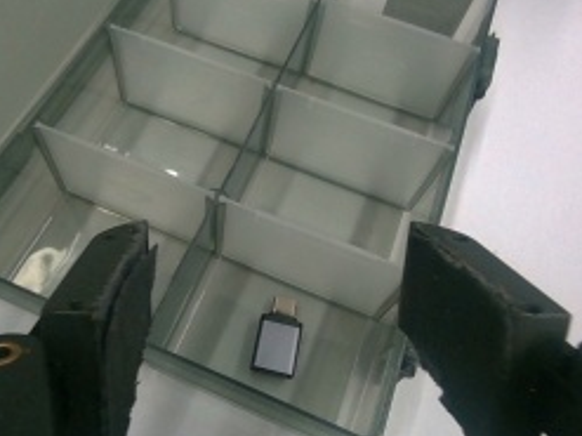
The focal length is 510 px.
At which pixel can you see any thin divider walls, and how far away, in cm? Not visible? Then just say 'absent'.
x=300, y=260, 16.6 centimeters
